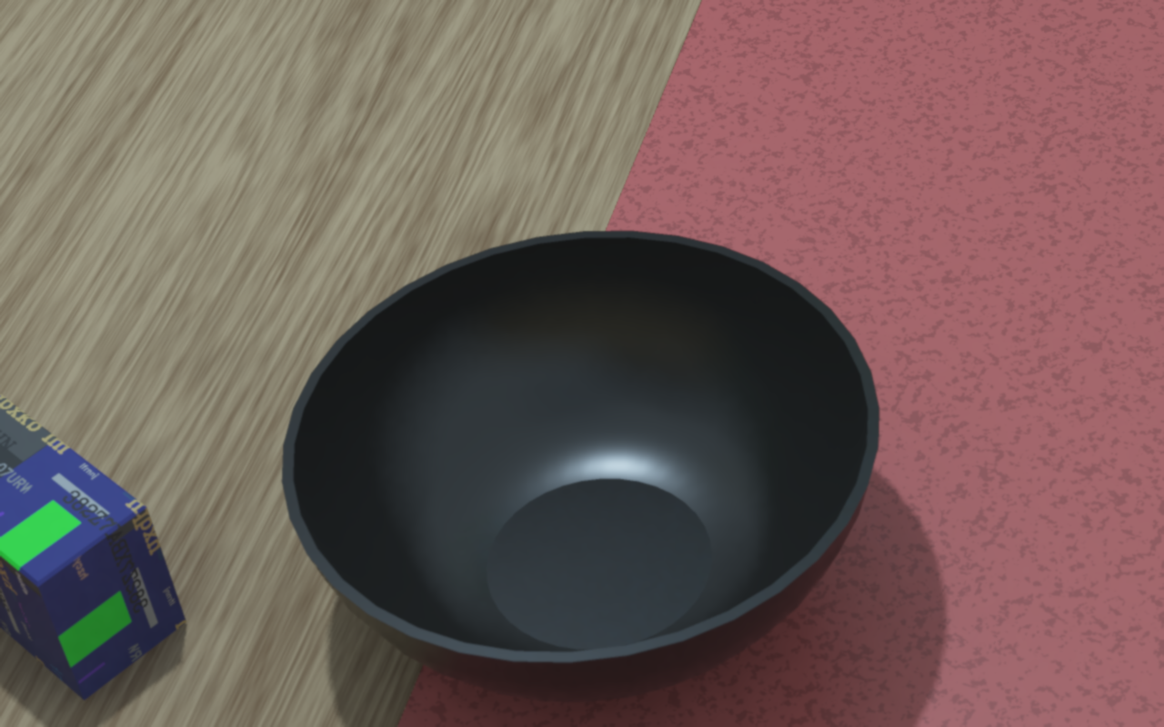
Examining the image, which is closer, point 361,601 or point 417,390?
point 361,601

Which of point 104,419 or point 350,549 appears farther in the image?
point 104,419

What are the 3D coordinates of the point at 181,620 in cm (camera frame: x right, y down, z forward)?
(-11.0, 7.1, 65.3)

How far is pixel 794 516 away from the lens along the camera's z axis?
638mm

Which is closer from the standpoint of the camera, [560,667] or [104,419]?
[560,667]

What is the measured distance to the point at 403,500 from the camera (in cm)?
65.7

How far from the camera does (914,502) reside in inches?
25.97

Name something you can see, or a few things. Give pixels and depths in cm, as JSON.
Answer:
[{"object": "bowl", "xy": [583, 462], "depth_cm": 67.7}]

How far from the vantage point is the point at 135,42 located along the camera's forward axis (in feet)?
2.824

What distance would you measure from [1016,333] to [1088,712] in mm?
140

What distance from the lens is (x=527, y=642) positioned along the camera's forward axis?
63.2 centimetres

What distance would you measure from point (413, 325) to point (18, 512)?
119 millimetres

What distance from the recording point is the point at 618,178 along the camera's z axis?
77.5 centimetres

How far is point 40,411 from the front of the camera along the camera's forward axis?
724 millimetres

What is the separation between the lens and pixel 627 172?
777mm

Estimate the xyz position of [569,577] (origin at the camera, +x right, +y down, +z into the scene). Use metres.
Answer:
(-0.003, 0.058, 0.647)

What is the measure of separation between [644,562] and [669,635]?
0.088 meters

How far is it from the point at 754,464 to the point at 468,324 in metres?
0.090
